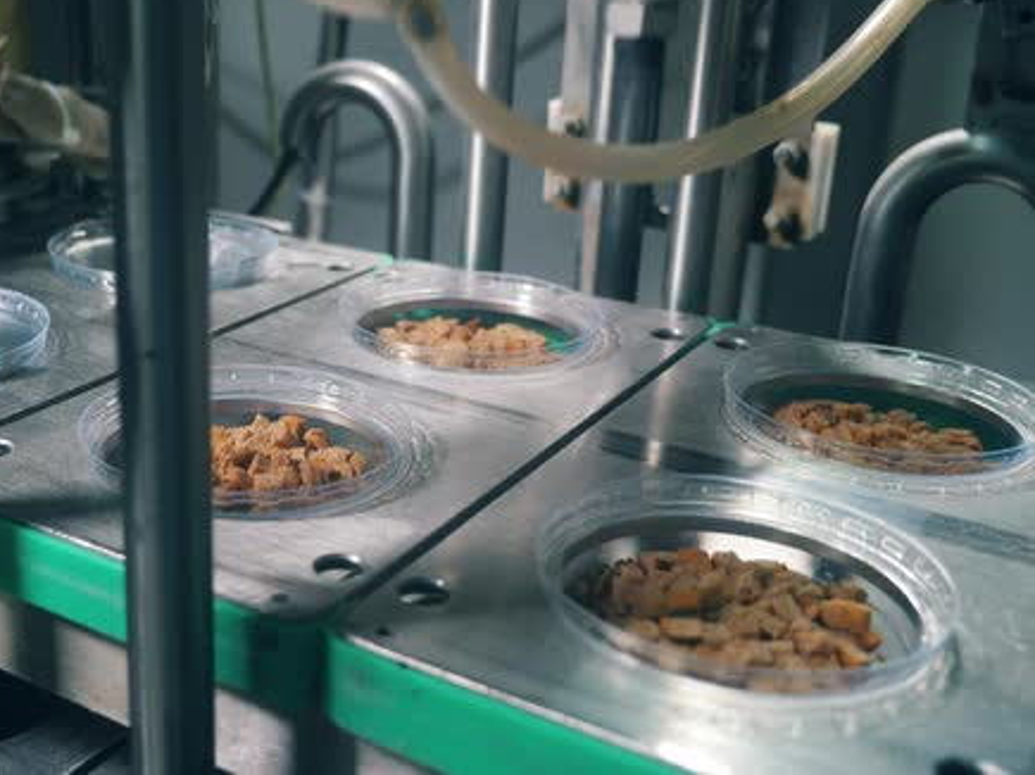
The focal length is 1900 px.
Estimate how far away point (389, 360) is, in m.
0.685
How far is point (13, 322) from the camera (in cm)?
72.7
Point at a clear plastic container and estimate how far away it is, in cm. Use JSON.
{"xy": [769, 538], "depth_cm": 57.8}
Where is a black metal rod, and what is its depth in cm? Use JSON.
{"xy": [619, 196], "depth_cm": 77.8}
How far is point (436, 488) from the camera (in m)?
0.583
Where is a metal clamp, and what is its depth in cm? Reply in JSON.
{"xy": [803, 186], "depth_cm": 76.9}
